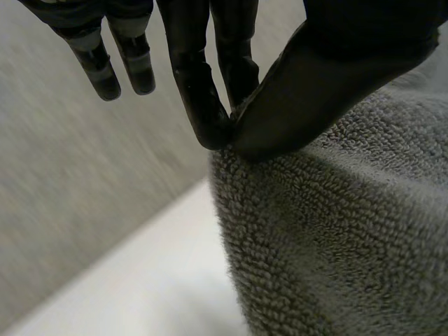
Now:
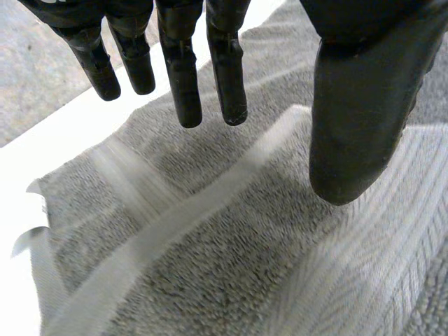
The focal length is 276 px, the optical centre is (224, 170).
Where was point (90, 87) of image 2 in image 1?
[118, 245]
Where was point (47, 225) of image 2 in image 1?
out of view
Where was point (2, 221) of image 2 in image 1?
out of view
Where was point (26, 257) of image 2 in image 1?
out of view
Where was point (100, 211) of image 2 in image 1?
out of view
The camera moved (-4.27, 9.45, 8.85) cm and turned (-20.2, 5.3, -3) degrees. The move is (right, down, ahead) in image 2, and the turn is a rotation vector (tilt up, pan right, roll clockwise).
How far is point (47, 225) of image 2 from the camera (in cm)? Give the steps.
In image 1: out of view, so can't triangulate
Depth ~ 20.3 cm
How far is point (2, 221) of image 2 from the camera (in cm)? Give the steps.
In image 1: out of view, so can't triangulate
Depth ~ 22.9 cm
